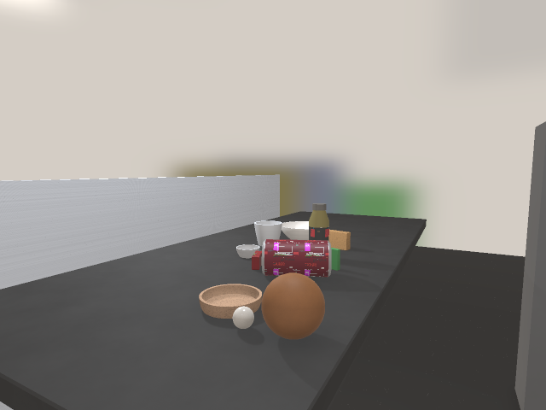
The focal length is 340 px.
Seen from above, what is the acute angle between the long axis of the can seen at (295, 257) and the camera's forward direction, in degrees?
Roughly 85°
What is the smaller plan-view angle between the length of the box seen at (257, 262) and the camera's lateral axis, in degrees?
Roughly 84°
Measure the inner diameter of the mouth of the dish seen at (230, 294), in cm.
Roughly 8.1 cm
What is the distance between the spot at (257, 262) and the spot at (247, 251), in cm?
Roughly 8.5 cm
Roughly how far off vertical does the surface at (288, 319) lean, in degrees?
Roughly 1°
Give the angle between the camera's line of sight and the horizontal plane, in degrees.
Roughly 6°
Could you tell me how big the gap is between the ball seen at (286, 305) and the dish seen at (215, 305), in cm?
Roughly 4.1 cm
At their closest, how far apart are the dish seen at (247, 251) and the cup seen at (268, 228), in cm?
Roughly 7.0 cm
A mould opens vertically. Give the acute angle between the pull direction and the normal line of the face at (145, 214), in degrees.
Roughly 90°
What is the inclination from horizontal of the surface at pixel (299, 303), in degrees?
Roughly 65°
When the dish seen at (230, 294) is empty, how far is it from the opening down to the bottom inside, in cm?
Roughly 1.3 cm
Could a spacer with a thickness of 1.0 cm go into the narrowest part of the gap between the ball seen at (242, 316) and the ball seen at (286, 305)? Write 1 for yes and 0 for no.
1
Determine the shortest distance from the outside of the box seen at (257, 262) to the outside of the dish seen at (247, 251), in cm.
Roughly 3.4 cm
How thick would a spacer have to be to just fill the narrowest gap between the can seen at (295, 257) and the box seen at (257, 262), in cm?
Roughly 1.1 cm
